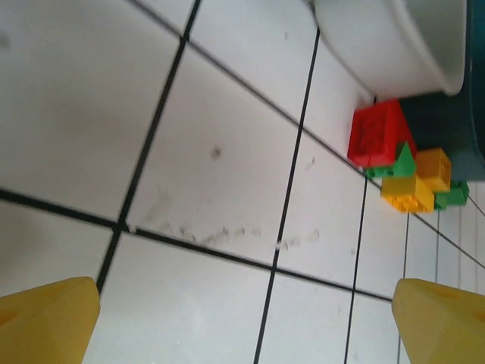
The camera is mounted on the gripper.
(1) Looking at the image, does the green brick at [403, 167] sit to the right of the end effector? (yes/no)
Solution: Yes
(2) Looking at the image, does the red lego at [380, 125] sit to the right of the end effector? (yes/no)
Solution: Yes
(3) Looking at the image, does the white container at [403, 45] sit to the right of the end effector? (yes/no)
Solution: Yes
(4) Looking at the image, does the yellow brick at [433, 164] sit to the right of the end effector? (yes/no)
Solution: Yes
(5) How far forward along the gripper's axis does the green brick at [403, 167] sit relative to the gripper's fingertips (inches)?
Solution: 6.5 inches
(6) distance camera the red lego at [380, 125]
(Unit: inches)
Solution: 9.5 inches
